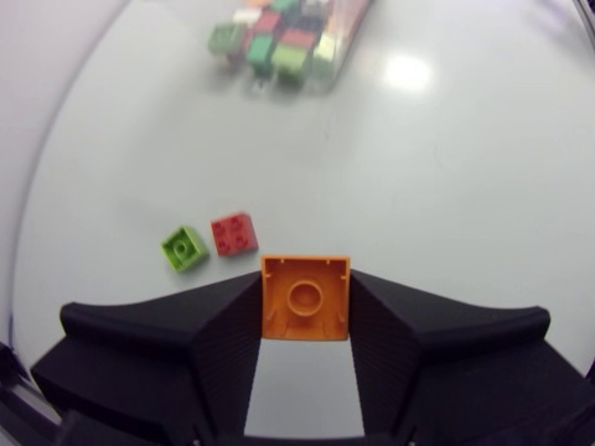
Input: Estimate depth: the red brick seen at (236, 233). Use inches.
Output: About 8.9in
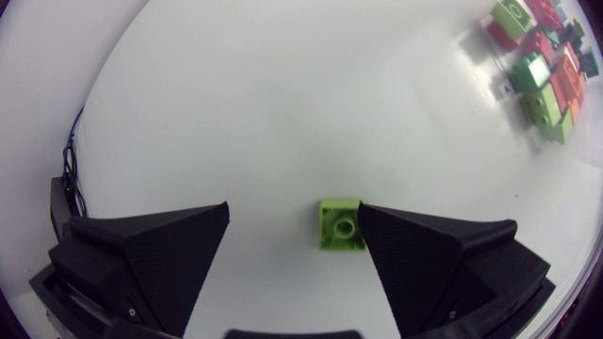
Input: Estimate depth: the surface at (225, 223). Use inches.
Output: About 4.1in
